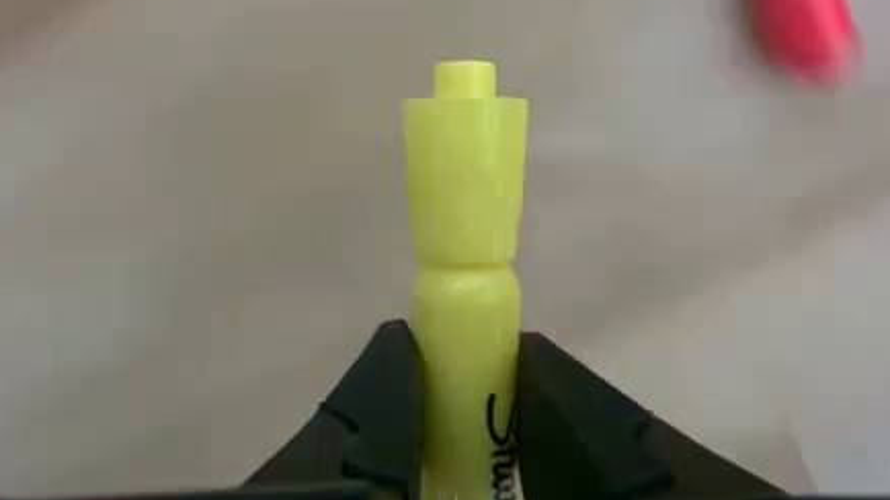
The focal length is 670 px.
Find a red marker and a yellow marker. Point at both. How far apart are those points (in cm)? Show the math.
Red marker: pixel (802, 11), depth ≈ 15.4 cm
Yellow marker: pixel (464, 126), depth ≈ 9.0 cm
Difference in the image plane ≈ 9.3 cm
Depth difference = 15.4 - 9.0 = 6.4 cm
Distance = √(difference in the image plane² + depth difference²) = √(9.3² + 6.4²) = 11.3 cm
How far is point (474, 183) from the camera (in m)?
0.09
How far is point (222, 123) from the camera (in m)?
0.18
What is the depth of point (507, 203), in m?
0.09
